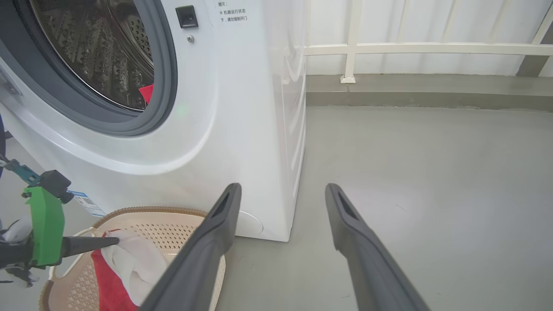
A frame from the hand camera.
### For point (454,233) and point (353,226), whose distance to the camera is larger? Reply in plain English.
Of point (454,233) and point (353,226), the one farther from the camera is point (454,233).

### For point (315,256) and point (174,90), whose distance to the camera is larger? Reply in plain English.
Of point (315,256) and point (174,90), the one farther from the camera is point (315,256).

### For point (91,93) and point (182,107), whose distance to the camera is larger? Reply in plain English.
Of point (91,93) and point (182,107), the one farther from the camera is point (91,93).

